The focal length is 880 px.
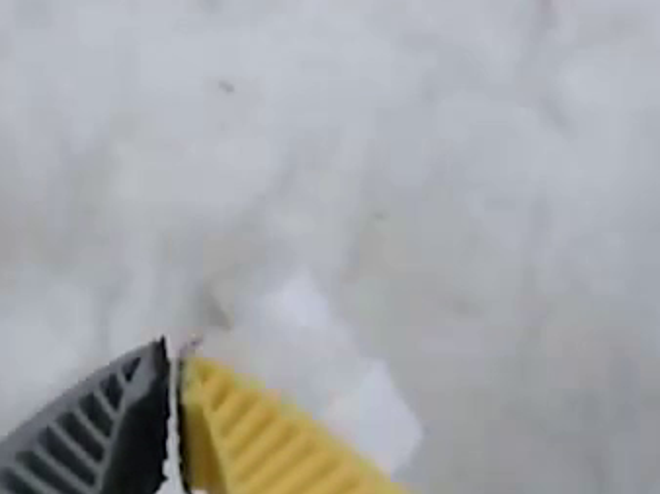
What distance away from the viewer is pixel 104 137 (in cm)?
15.2

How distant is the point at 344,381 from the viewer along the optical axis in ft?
0.56

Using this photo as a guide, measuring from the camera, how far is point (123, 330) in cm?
15.9

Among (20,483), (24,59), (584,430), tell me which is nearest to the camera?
(20,483)

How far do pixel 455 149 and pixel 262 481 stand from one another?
82mm

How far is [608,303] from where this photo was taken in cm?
17.9

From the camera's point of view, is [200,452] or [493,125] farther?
[493,125]

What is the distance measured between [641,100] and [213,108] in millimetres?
80

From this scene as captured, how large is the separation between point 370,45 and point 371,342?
56 millimetres

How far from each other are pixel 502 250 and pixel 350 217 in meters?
0.03

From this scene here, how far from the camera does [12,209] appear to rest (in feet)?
0.49

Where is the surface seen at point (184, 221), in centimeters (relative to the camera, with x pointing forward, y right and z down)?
(15.8, -2.6, -0.5)

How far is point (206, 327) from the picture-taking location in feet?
0.53

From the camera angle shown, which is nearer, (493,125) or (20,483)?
(20,483)

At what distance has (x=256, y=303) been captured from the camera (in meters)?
0.16

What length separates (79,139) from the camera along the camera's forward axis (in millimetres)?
151

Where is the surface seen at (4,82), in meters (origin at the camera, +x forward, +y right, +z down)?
(0.147, -0.056, -0.028)

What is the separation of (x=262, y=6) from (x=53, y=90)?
3.9 centimetres

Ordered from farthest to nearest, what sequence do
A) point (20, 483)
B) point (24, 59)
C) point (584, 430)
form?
1. point (584, 430)
2. point (24, 59)
3. point (20, 483)

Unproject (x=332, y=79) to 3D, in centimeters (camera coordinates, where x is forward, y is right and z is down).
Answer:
(15.8, 0.0, -3.0)

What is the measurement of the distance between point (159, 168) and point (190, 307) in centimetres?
2.6

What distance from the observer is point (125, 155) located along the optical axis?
0.503ft
